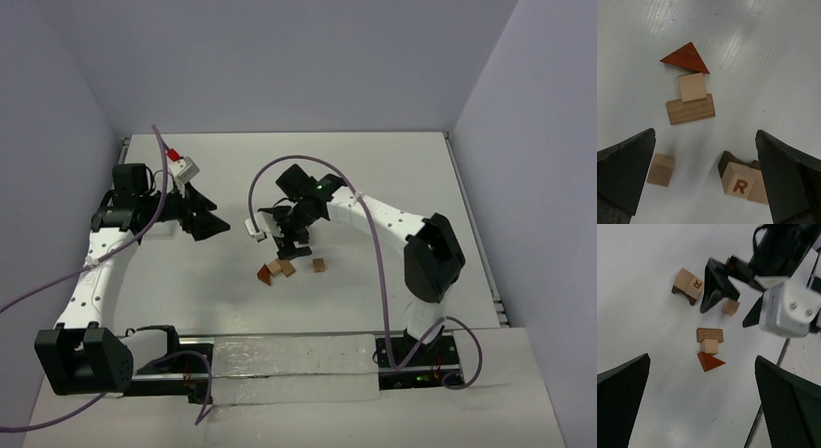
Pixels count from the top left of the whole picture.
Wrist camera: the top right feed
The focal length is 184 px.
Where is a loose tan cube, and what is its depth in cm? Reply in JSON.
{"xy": [661, 170], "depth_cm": 23.5}
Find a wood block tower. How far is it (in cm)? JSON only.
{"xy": [690, 93], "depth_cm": 21.4}
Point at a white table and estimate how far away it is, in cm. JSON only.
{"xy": [801, 56], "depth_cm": 24.7}
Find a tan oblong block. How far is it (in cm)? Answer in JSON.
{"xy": [690, 109], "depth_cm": 23.4}
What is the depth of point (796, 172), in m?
0.078
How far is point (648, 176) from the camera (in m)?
0.235
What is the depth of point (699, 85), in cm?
21.3
